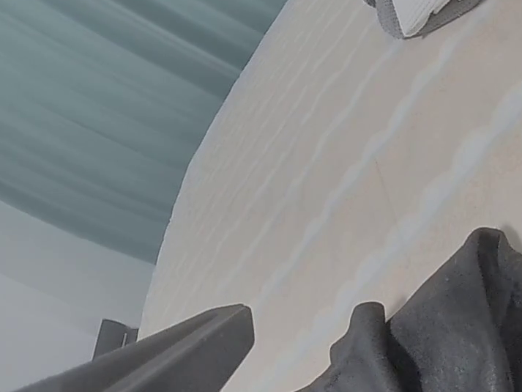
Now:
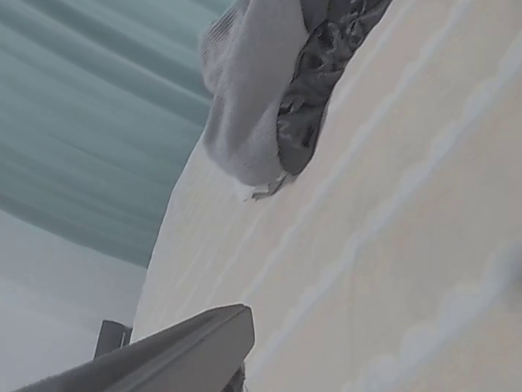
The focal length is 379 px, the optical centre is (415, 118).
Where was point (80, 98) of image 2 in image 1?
[88, 68]
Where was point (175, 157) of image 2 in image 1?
[191, 137]
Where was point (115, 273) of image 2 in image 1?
[118, 269]
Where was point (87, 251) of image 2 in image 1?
[89, 245]
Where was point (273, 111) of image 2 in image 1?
out of view
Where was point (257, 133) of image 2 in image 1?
out of view
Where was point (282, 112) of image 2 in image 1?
out of view
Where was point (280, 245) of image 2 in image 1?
out of view
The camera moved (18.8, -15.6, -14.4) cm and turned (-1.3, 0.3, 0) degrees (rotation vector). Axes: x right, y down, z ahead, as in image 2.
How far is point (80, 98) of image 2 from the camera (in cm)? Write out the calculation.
In image 1: (88, 68)
Lens distortion: too large to triangulate
Depth by eye ≈ 148.8 cm
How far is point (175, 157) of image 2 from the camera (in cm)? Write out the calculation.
In image 1: (191, 137)
Lens distortion: too large to triangulate
Depth by eye ≈ 181.6 cm
